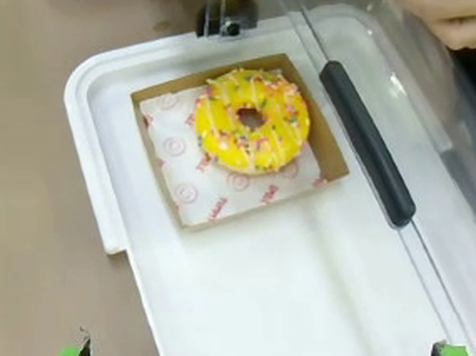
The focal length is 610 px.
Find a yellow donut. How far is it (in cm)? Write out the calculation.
Pixel: (266, 144)
Opposite edges: (194, 121), (308, 121)
Apparent span = 308 − 194 = 114 px
True span ≈ 9.3 cm
Depth = focal length × true span / apparent span = 610 × 9.3 / 114 = 49.8 cm
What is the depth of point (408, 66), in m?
0.54
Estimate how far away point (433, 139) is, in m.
0.52
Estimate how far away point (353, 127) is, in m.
0.50
